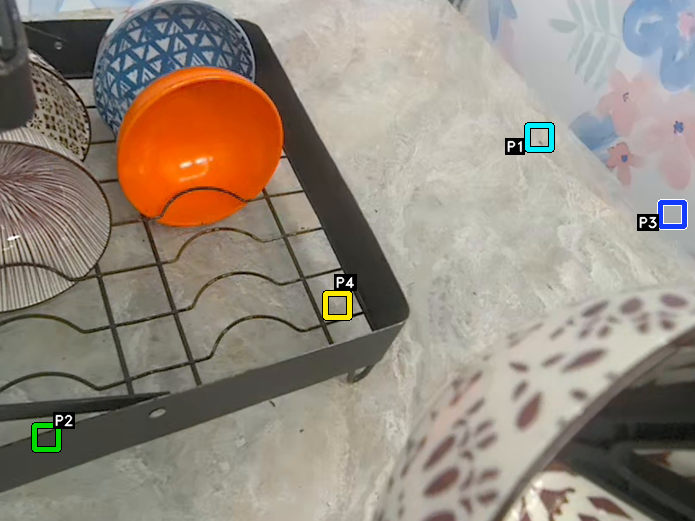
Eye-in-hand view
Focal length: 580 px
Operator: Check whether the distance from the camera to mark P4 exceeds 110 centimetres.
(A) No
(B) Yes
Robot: A
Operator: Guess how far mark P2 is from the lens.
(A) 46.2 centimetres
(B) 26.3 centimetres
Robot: B
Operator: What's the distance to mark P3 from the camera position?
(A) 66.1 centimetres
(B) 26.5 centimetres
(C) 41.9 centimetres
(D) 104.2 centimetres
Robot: A
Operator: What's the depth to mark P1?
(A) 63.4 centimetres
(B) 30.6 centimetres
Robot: A
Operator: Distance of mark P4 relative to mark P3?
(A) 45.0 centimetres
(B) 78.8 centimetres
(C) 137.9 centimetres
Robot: A
